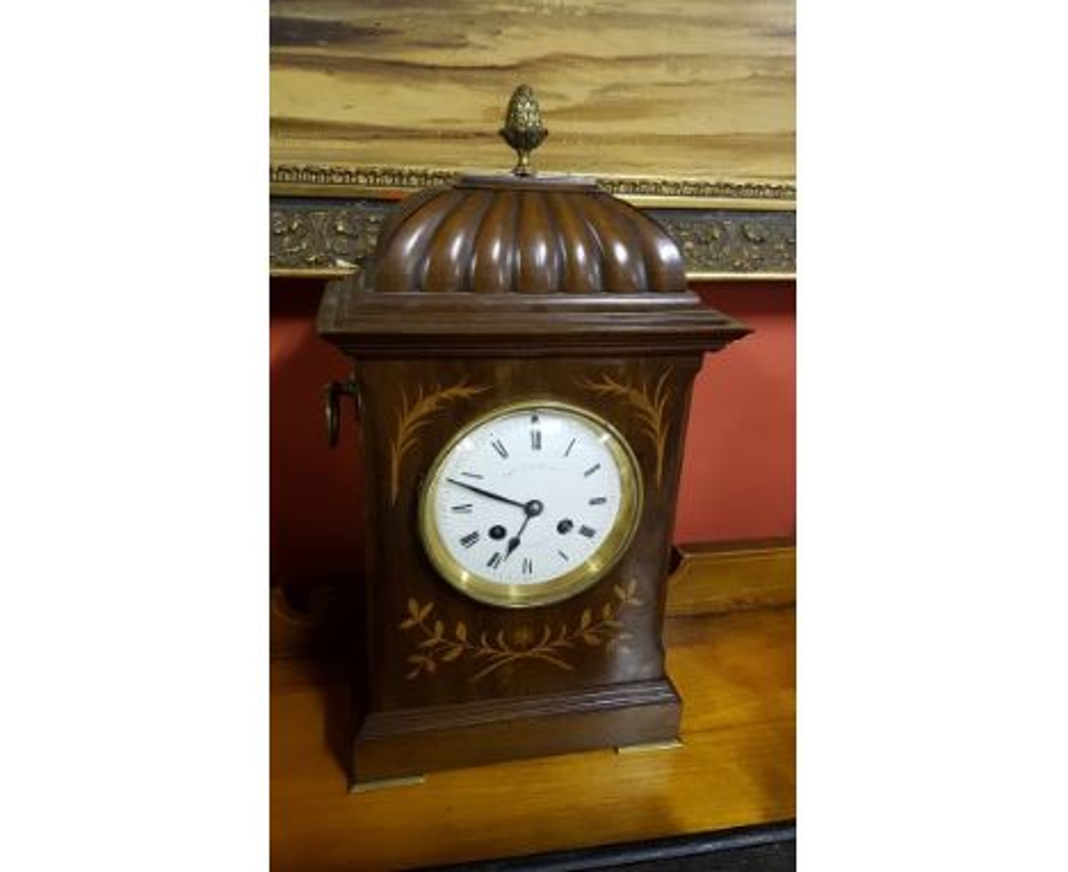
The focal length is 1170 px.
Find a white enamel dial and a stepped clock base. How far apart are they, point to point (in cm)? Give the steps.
White enamel dial: pixel (530, 505), depth: about 67.0 cm
Stepped clock base: pixel (512, 729), depth: about 70.9 cm
Difference in the image plane: about 13.8 cm
Depth difference = 70.9 - 67.0 = 3.9 cm
Total distance = sqrt(difference in the image plane^2 + depth difference^2) = sqrt(13.8^2 + 3.9^2) = 14.3 cm
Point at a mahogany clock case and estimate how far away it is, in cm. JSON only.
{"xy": [457, 382], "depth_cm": 64.1}
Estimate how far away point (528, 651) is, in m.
0.700
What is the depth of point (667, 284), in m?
0.665
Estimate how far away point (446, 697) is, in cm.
69.8
